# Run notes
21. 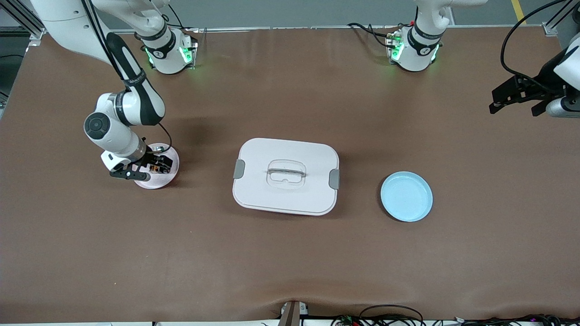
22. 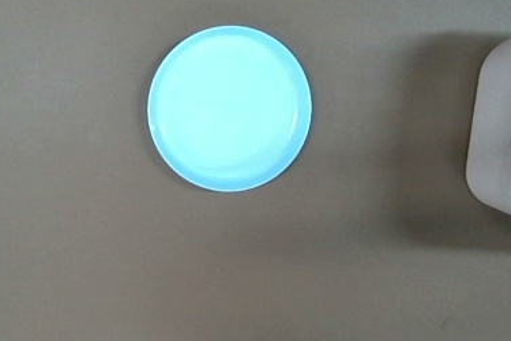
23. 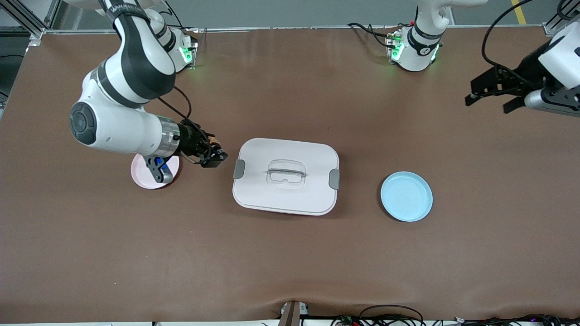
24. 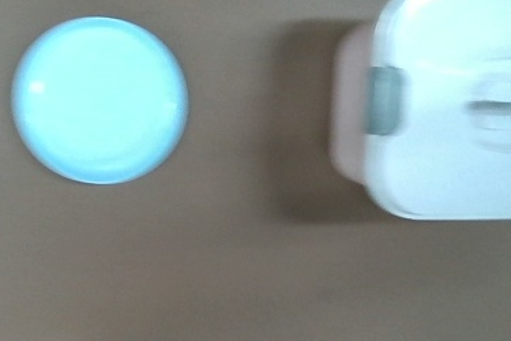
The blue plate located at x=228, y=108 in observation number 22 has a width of 18.7 centimeters.
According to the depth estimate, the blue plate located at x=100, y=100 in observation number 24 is 60.8 centimeters from the camera.
